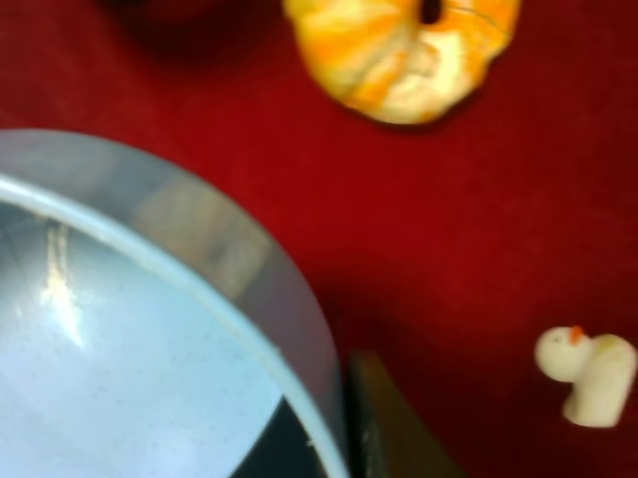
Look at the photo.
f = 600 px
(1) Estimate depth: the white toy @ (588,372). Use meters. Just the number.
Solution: 0.289
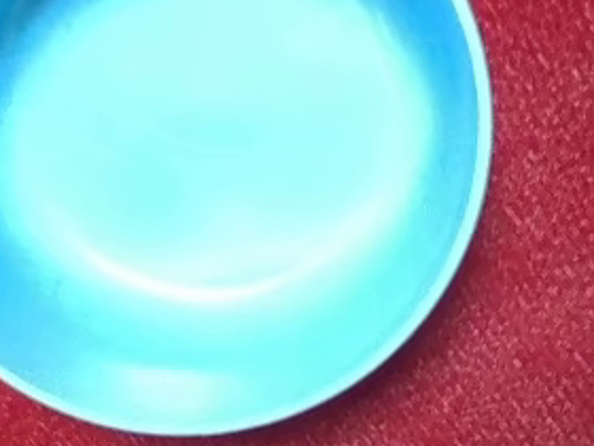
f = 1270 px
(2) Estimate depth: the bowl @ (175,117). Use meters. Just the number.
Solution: 0.277
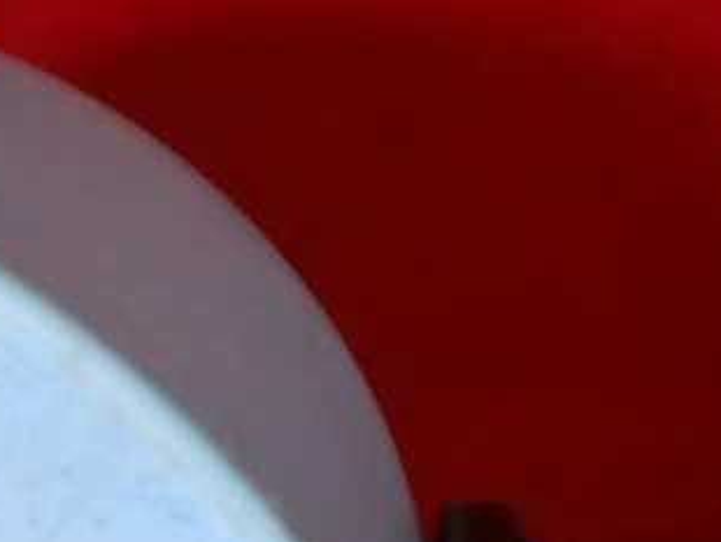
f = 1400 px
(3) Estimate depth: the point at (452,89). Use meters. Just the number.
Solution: 0.188
